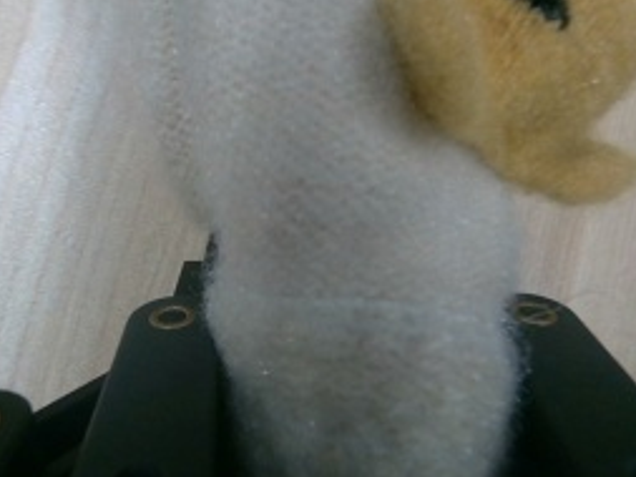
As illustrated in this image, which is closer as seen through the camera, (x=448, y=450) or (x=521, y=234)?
(x=448, y=450)

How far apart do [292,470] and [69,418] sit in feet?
0.10

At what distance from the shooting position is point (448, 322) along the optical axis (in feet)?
0.22

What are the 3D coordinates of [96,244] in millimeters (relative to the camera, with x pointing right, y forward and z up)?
(-46, 110, -1)

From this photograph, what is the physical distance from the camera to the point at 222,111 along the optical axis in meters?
0.07

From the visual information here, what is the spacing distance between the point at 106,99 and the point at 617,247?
11.7cm

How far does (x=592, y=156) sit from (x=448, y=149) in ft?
0.21

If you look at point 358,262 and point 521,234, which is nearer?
point 358,262

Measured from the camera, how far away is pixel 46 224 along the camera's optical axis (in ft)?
0.36

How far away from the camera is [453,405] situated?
0.215ft

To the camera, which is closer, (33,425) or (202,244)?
(33,425)

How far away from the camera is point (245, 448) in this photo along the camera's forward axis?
6.8cm

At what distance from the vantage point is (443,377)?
0.216 ft

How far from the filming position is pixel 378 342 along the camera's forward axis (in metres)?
0.07

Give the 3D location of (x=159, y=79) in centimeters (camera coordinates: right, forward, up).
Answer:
(-3.2, 10.9, 3.2)

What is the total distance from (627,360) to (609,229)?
0.095 feet

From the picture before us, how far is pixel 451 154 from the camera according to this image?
0.07 m

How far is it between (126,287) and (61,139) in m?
0.04

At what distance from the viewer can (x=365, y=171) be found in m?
0.07

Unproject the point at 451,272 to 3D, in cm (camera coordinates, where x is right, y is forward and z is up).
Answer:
(1.7, 7.0, -0.4)
